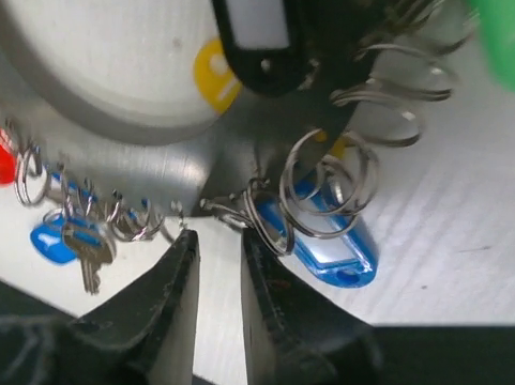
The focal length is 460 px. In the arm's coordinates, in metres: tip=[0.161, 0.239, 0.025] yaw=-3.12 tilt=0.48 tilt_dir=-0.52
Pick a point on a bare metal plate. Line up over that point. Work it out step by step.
Bare metal plate: at (136, 139)
Spot straight below the gripper: (222, 232)
Offset right in the image ≈ -0.029 m
Offset up in the image ≈ 0.028 m
Image right, in the arm's axes = (cos(yaw), sin(yaw)) = (cos(-3.12), sin(-3.12)) = (-1.000, -0.022)
Image up, in the arm's axes = (-sin(yaw), cos(yaw)) = (0.022, -1.000)
Move = offset right × image right + offset up × image up = -0.029 × (-1.000, -0.022) + 0.028 × (0.022, -1.000) = (0.030, -0.027) m
New position = tip + move = (0.161, 0.239) + (0.030, -0.027) = (0.191, 0.212) m
Length of the move = √(0.030² + (-0.027)²) = 0.040 m
Lined up before moving (within 0.02 m)? 0.040 ≥ 0.02, so no
